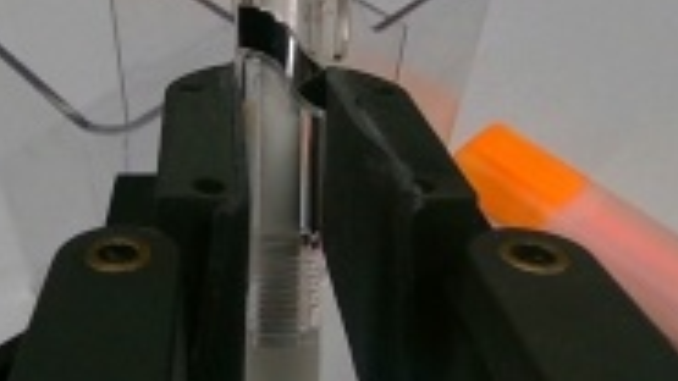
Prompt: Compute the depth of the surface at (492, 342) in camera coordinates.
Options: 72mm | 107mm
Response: 72mm

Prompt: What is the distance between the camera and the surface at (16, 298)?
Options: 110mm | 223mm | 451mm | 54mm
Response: 223mm

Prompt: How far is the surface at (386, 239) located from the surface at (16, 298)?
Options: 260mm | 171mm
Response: 171mm

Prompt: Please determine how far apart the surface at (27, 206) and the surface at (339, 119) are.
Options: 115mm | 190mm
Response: 115mm

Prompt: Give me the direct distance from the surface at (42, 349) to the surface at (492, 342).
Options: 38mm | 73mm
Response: 38mm

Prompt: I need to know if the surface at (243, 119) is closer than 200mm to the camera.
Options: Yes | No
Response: Yes

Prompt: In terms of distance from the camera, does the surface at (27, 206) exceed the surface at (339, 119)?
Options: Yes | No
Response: Yes

